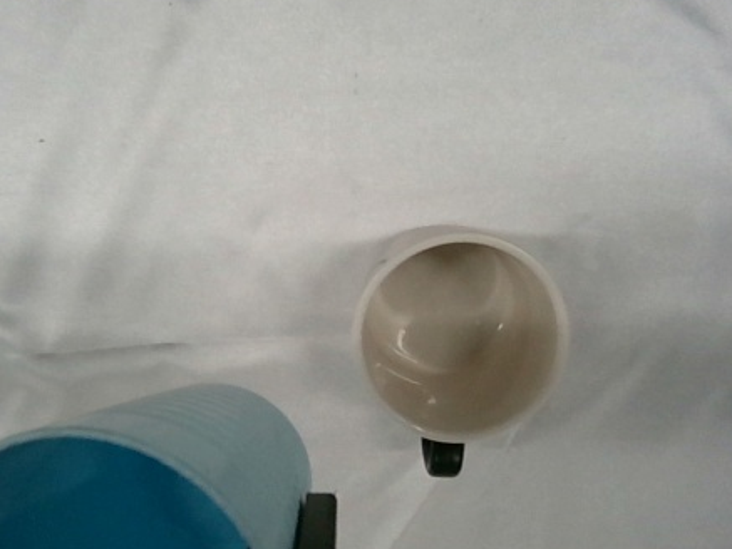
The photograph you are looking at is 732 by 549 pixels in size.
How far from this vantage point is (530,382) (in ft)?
0.989

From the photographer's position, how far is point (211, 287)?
368 millimetres

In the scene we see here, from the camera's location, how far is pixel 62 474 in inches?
6.82

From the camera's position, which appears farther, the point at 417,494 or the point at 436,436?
the point at 417,494

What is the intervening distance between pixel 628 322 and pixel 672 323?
0.024m

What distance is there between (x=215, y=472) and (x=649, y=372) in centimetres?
31.4

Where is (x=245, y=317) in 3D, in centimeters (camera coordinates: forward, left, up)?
(37.1, 7.0, -2.5)

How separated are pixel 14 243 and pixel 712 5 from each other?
399 mm

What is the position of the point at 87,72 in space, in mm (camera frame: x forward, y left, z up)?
(350, 151, 110)

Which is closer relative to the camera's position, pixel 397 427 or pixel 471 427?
pixel 471 427

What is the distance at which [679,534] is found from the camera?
1.280 ft

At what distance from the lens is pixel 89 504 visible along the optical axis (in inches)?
7.11

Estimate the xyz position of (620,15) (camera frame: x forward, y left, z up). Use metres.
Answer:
(0.345, -0.131, 0.134)

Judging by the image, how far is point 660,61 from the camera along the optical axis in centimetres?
34.9

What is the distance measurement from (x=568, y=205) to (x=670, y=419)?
5.52 inches

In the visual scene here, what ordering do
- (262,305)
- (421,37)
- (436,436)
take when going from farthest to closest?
(262,305) → (421,37) → (436,436)

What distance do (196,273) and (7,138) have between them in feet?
0.422

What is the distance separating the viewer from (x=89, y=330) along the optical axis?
37.2 centimetres

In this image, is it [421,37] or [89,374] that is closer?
[421,37]

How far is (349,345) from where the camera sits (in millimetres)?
373

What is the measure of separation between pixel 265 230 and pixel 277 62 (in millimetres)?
90

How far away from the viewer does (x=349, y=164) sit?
358 millimetres

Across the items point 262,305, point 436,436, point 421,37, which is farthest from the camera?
point 262,305
